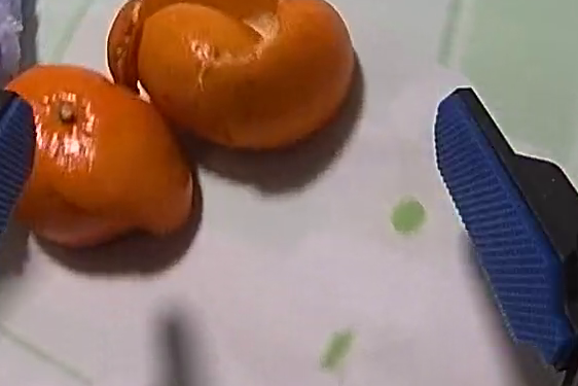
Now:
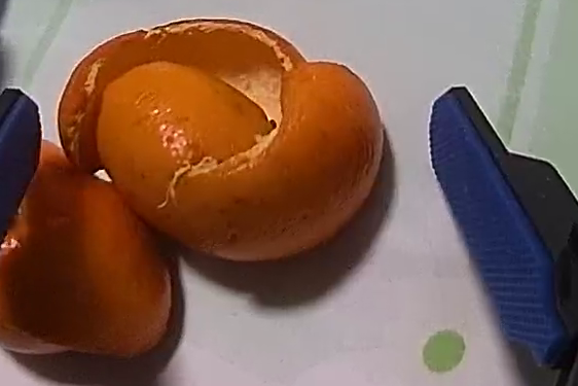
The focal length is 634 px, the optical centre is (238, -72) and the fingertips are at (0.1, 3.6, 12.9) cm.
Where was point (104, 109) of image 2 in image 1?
[144, 35]
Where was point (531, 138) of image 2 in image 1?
[465, 55]
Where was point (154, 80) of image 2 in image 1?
[182, 14]
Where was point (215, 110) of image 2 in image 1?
[230, 31]
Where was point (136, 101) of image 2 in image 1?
[170, 25]
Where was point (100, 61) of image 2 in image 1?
[139, 2]
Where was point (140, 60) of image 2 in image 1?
[170, 2]
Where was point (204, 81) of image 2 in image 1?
[220, 15]
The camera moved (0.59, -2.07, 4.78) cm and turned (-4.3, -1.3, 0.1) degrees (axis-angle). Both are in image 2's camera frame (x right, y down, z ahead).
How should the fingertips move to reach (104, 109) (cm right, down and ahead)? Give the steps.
Match in image 1: (144, 35)
Lens distortion: small
Without the rotation = (144, 35) rotated by (4.3, 1.3, -0.1) degrees = (160, -14)
Shift in y = -14 - 109 = -123 px
Pixels from centre = -14 - (-72) = 58 px
Depth = (focal length * move down - pixels from centre * move ahead) / shift = (634 * (-2.07) - 58 * 4.78) / (-123) = (-1312.38 - 277.24) / (-123) = -1589.62 / (-123) = 12.9 cm
Right of the camera: about -2.9 cm
Down from the camera: about 3.8 cm
Offset = (right, down, depth) - fingertips = (-2.9, 3.8, 12.9) - (0.1, 3.6, 12.9) = (-3.0, 0.2, 0.0) cm
Between the fingers? maybe
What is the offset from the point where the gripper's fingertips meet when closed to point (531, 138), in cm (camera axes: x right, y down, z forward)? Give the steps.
Match in image 1: (465, 55)
Lens distortion: too large to triangulate
Depth: about 11.3 cm
Right of the camera: about 5.9 cm
Down from the camera: about 4.2 cm
Offset = (right, down, depth) - fingertips = (5.9, 4.2, 11.3) - (0.1, 3.6, 12.9) = (5.8, 0.6, -1.6) cm
Between the fingers? no
